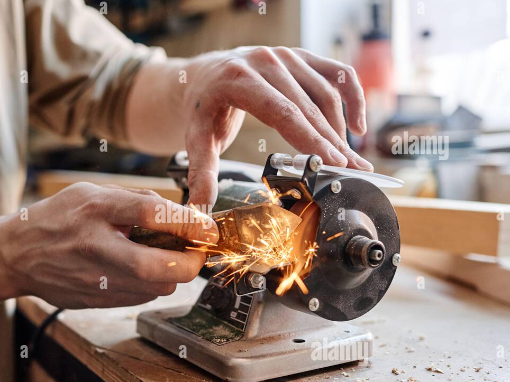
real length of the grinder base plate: 15.5 cm
